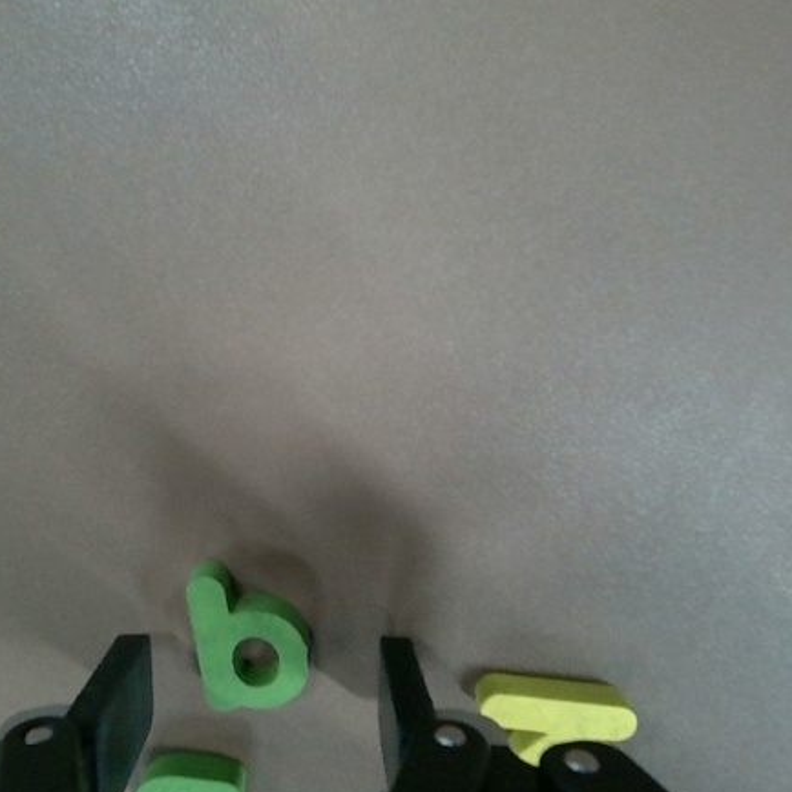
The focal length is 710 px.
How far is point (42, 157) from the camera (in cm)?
13.7
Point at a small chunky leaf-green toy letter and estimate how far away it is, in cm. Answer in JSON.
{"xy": [261, 615], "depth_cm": 15.1}
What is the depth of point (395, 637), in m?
0.157
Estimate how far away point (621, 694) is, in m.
0.158
